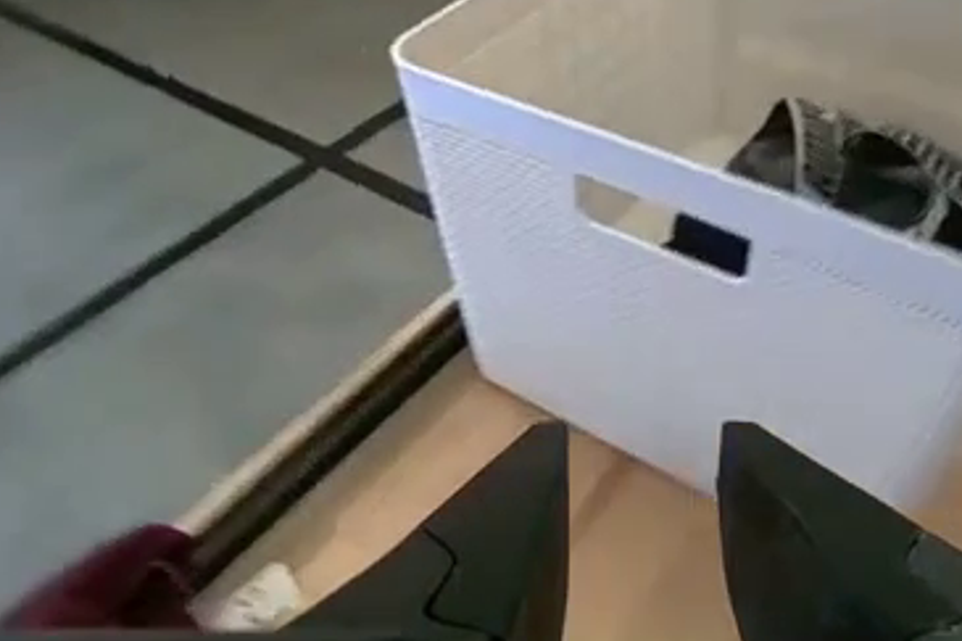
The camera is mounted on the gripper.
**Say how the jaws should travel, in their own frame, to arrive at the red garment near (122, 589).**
left: 19.6 centimetres, down: 16.8 centimetres and forward: 19.0 centimetres

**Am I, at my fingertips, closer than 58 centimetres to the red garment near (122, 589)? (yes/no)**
yes

